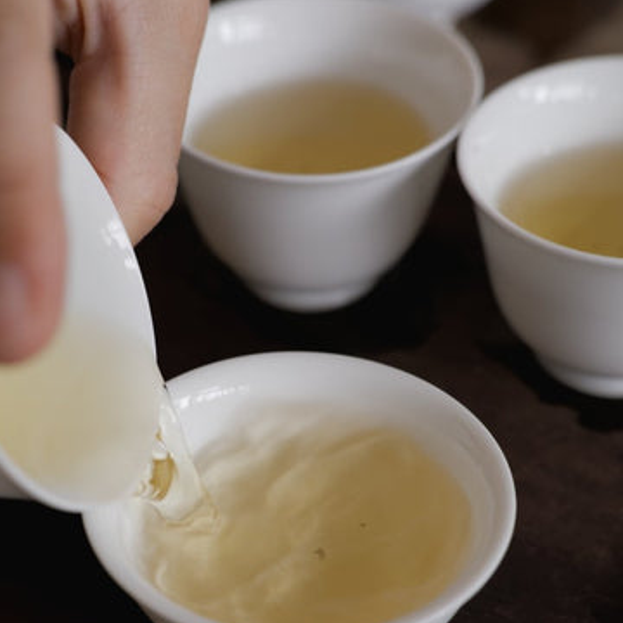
### Tell me the distance from the viewpoint to the third white teacup @ column 319, row 196.
39.0 cm

### Between the third white teacup @ column 319, row 196 and the white teacup @ column 374, row 411, how far is it?
5.0 cm

### How far away from the viewer does the white teacup @ column 374, row 411 sit?
36.2 cm

